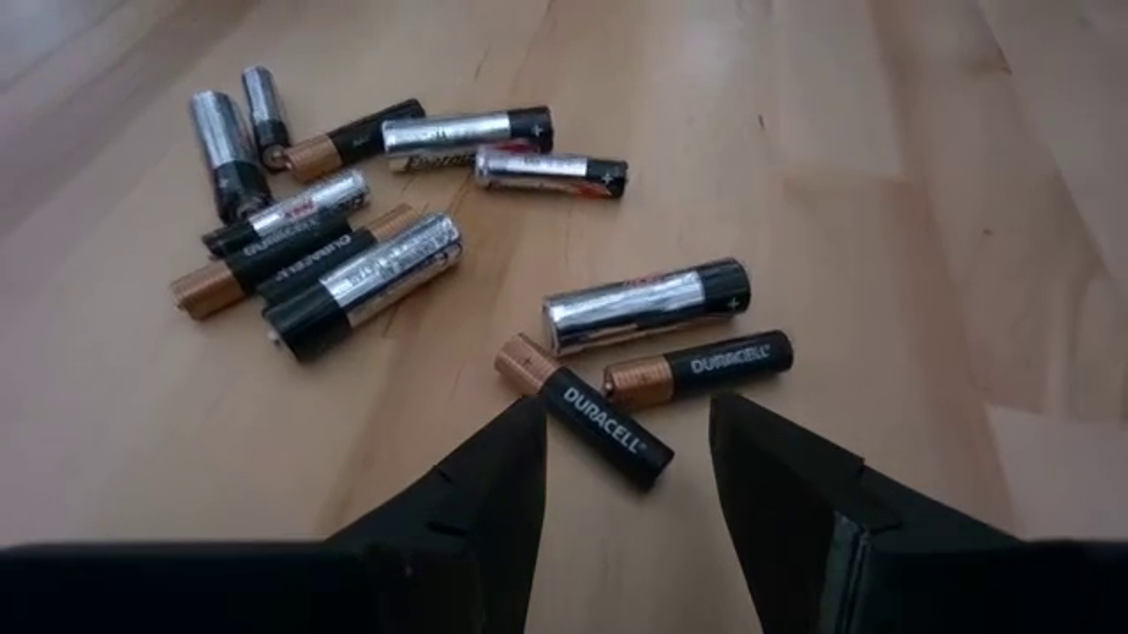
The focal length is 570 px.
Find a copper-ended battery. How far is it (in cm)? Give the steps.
Position in the image: (647, 381)
Opposite edges: (603, 391), (793, 350)
Span in the image = √((793 - 603)² + (391 - 350)²) = 194 px
Actual span ≈ 4.5 cm
Distance = focal length × actual span / span in the image = 570 × 4.5 / 194 = 13.2 cm
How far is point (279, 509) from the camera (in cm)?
11.1
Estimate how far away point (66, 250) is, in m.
0.146
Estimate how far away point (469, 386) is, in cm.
12.9
